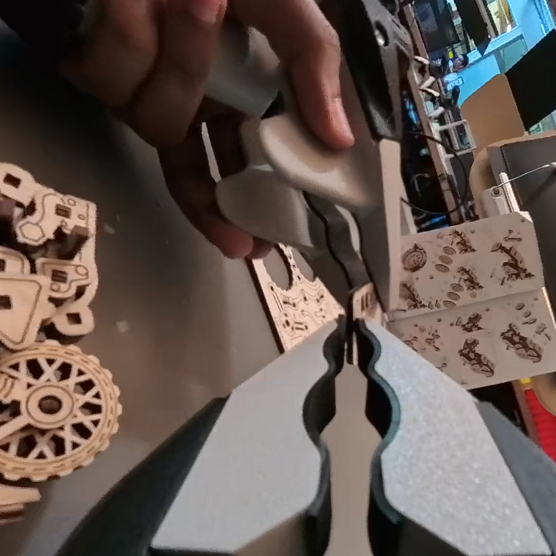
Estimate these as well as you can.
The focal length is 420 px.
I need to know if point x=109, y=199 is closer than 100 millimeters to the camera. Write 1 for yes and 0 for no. 0
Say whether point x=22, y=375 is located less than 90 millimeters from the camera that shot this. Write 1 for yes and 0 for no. 0
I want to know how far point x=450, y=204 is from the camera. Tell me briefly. That's 1886 millimeters.
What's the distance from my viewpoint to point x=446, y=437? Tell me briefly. It's 75 millimeters away.
